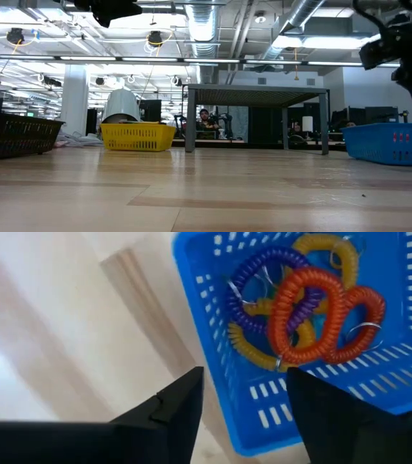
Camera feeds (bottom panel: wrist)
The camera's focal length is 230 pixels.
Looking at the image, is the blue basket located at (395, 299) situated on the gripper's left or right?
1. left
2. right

2.

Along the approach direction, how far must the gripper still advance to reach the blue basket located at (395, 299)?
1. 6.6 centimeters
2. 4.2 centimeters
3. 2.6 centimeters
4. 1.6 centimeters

1.

